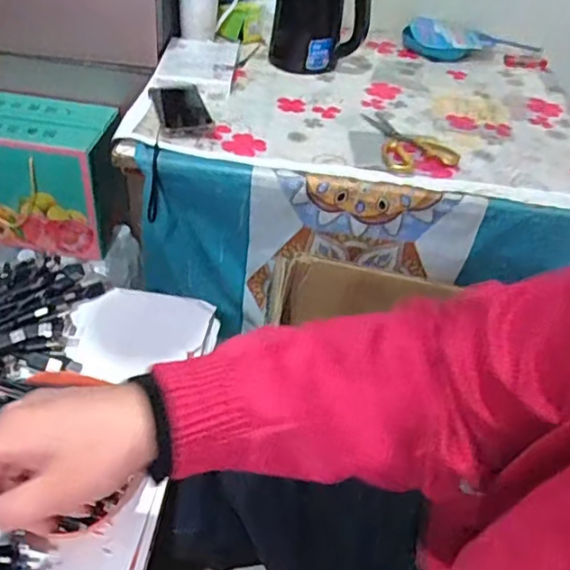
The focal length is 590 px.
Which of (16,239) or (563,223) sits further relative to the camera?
(16,239)

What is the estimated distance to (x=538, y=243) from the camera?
0.871m

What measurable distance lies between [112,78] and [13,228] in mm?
328

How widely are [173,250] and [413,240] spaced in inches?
14.60

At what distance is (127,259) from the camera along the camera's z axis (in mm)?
1161

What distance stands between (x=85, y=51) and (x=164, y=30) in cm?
14.4

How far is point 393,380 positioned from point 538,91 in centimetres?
95.4

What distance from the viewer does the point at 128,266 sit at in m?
1.154

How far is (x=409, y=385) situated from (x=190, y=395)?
13.4 centimetres

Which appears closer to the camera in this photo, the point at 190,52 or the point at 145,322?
the point at 145,322

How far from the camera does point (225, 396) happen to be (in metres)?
0.326

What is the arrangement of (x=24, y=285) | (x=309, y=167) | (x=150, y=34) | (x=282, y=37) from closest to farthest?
(x=24, y=285) → (x=309, y=167) → (x=150, y=34) → (x=282, y=37)

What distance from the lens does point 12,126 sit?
3.149ft

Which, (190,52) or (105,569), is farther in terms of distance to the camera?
(190,52)

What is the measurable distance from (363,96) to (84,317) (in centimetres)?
64.7

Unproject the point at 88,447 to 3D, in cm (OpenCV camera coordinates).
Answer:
(-10.5, 8.7, 30.8)

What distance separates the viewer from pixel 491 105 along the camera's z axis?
1.053 metres

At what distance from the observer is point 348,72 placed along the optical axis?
1.084 metres

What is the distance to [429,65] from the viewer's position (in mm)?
1148

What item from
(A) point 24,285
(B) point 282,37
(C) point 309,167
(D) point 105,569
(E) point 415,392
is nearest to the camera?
(E) point 415,392

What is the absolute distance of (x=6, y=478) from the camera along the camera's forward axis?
336 millimetres

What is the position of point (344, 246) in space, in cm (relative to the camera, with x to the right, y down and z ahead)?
(8.5, -5.7, 88.5)

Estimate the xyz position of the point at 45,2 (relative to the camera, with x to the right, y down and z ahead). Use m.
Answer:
(-0.400, -0.472, 0.951)
